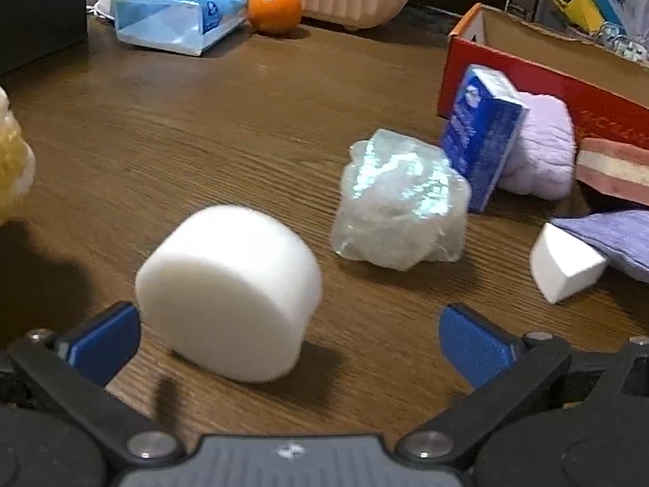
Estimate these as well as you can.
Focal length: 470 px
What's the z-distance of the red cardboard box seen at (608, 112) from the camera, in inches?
Somewhere near 11.8 inches.
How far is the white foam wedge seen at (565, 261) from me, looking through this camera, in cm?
20.7 centimeters or so.
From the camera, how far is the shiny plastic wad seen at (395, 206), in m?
Close to 0.194 meters.
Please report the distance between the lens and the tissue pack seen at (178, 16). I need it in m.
Depth: 0.421 meters.
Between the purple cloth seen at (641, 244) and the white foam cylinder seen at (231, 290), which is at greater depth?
The purple cloth lies farther out.
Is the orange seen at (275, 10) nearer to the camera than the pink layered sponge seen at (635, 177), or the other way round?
I'd say the pink layered sponge.
